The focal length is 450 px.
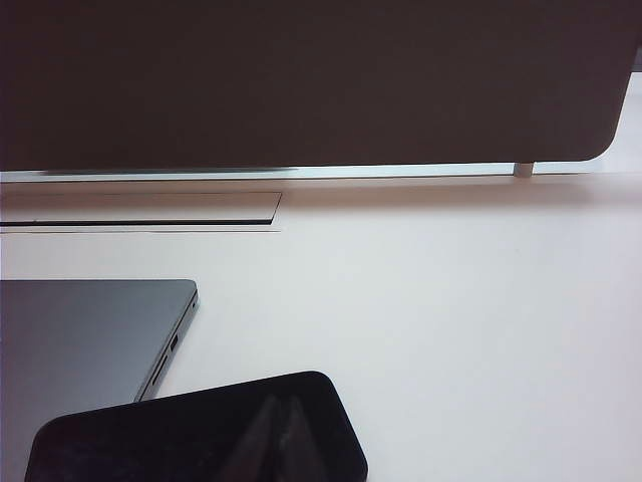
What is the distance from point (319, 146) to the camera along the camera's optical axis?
0.599 meters

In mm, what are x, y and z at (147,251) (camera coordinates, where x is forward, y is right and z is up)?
(473, -185, -12)

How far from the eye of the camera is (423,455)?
0.842 ft

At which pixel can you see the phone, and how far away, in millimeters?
[202,433], 251 millimeters

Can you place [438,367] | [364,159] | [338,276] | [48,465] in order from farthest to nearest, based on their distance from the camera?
1. [364,159]
2. [338,276]
3. [438,367]
4. [48,465]

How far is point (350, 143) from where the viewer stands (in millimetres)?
594

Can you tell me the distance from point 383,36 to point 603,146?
12.29 inches

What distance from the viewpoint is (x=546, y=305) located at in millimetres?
371

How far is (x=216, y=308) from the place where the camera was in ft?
1.255

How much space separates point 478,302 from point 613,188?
1.075ft

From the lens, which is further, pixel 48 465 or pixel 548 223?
pixel 548 223

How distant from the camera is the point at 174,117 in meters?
0.589

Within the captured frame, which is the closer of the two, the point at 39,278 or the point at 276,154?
the point at 39,278

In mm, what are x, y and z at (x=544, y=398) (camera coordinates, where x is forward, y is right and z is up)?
(289, 137, -100)

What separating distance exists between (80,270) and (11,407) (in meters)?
0.193

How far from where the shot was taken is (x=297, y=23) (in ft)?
1.698

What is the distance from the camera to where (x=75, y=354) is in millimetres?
311

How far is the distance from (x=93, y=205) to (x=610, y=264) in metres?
0.585
